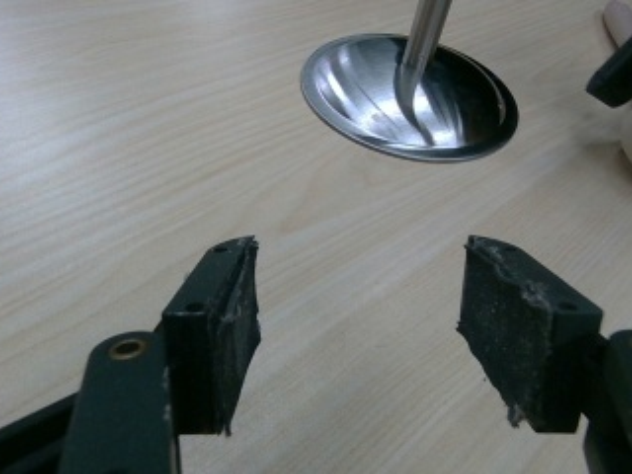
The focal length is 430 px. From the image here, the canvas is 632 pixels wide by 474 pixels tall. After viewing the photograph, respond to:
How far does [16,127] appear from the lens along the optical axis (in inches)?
8.95

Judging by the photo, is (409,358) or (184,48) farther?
(184,48)

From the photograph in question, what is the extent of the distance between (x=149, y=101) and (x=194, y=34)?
8.6cm

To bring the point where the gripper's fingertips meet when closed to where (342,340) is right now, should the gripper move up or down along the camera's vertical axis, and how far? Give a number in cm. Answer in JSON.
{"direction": "down", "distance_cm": 3.4}

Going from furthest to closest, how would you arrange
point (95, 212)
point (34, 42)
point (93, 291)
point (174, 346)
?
point (34, 42), point (95, 212), point (93, 291), point (174, 346)

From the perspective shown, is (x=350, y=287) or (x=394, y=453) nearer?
(x=394, y=453)

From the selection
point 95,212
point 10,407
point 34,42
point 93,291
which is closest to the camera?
point 10,407

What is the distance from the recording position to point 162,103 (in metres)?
0.254

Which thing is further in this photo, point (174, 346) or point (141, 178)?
point (141, 178)

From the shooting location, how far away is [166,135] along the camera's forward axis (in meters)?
0.237

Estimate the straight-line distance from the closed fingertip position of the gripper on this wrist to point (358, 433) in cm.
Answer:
7.1

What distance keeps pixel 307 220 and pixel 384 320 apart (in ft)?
0.204

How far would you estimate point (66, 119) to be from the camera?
0.236 metres

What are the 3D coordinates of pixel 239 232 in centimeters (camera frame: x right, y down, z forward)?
(-3.5, -0.2, 20.0)

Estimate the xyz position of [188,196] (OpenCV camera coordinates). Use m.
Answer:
(-0.062, -0.020, 0.210)

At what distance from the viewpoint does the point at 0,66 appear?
0.259 m

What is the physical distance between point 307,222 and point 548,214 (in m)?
0.133

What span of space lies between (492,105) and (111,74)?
0.797 feet

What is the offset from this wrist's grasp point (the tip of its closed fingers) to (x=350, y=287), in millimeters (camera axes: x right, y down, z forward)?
(3, 14, 74)

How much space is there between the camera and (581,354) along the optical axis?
0.069 m

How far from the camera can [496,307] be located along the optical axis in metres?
0.086

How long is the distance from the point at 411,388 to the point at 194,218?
0.121 meters

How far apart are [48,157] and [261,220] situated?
11.3 centimetres

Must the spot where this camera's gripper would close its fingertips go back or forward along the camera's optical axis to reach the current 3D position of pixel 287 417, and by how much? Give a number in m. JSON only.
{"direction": "forward", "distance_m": 0.037}

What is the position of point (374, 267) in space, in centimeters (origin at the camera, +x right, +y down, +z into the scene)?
(2.7, 1.4, 19.5)

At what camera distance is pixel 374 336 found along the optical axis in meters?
0.173

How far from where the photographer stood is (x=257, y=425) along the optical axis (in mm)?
147
